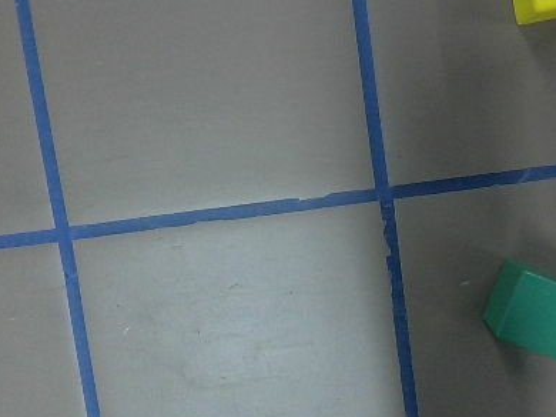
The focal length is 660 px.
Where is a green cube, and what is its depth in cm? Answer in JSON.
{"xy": [535, 312], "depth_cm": 45.1}
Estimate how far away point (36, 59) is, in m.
0.477
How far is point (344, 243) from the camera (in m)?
0.490
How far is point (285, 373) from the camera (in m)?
0.500
